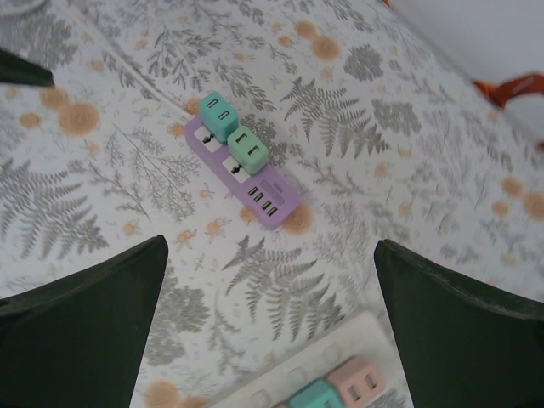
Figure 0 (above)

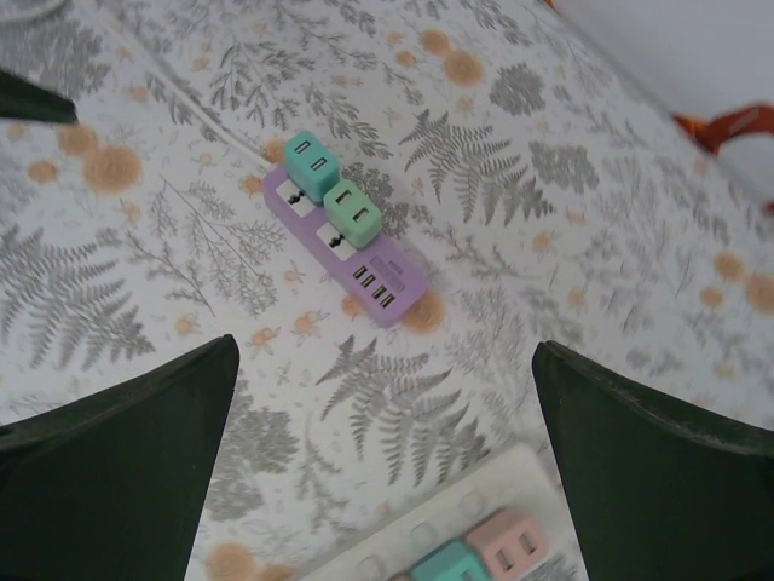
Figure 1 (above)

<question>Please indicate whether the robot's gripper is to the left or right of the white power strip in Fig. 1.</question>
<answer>Left</answer>
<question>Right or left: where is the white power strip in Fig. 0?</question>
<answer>Right</answer>
